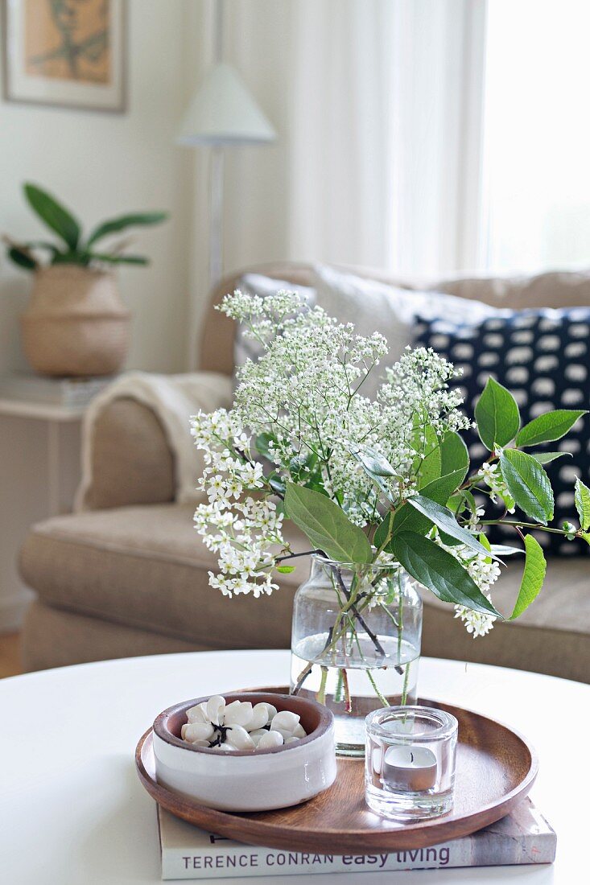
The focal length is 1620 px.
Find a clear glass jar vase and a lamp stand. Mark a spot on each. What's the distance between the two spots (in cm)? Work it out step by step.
Clear glass jar vase: at (356, 643), depth ≈ 151.5 cm
Lamp stand: at (216, 217), depth ≈ 370.0 cm
Gap across the image ≈ 74.1 cm
Depth gap = 370.0 - 151.5 = 218.5 cm
Total distance = sqrt(gap across the image^2 + depth gap^2) = sqrt(74.1^2 + 218.5^2) = 230.7 cm
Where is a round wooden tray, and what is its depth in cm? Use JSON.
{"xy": [348, 812], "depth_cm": 145.0}
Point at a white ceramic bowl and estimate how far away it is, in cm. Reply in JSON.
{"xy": [247, 764], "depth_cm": 141.9}
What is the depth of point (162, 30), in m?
3.77
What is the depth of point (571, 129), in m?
3.20
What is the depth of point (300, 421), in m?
1.48
